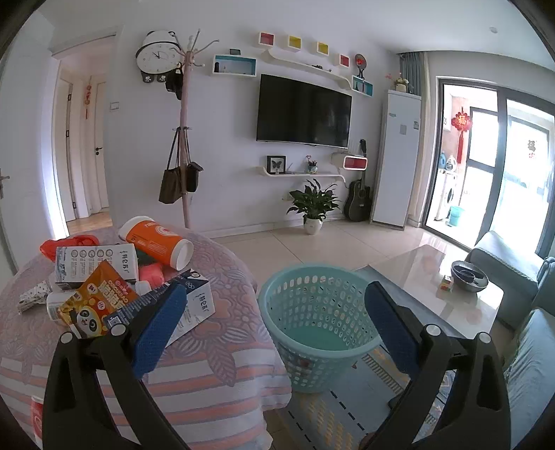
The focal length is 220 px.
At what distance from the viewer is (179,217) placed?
170.7 cm

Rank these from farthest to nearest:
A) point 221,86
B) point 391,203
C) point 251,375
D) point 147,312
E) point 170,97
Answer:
point 391,203
point 221,86
point 170,97
point 251,375
point 147,312

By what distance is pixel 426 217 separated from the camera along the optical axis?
246.4 centimetres

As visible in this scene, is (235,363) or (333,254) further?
(333,254)

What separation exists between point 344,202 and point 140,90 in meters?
2.368

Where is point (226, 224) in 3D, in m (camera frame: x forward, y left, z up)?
(1.944, 0.465, 0.004)

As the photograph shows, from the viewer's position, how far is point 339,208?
2466 mm

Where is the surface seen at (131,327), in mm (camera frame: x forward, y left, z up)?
(64, 58, -41)

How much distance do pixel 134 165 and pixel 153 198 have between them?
1.058 ft

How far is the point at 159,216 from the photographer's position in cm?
162.7

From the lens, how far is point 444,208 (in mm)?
2661

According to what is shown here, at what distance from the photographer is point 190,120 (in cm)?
146.6

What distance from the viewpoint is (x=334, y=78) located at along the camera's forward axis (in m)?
1.801

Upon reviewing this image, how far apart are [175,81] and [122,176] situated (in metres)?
0.837

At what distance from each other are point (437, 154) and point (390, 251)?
1.549m

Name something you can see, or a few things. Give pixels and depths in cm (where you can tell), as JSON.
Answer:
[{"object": "glass coffee table", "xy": [436, 278]}, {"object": "teal basket", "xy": [319, 320], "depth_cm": 53.4}, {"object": "dark bowl", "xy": [468, 276]}, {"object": "grey sofa", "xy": [524, 348]}, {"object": "coat stand", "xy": [185, 137], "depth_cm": 132.4}]

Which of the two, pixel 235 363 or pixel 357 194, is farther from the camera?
pixel 357 194

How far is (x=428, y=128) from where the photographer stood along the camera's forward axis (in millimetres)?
1998
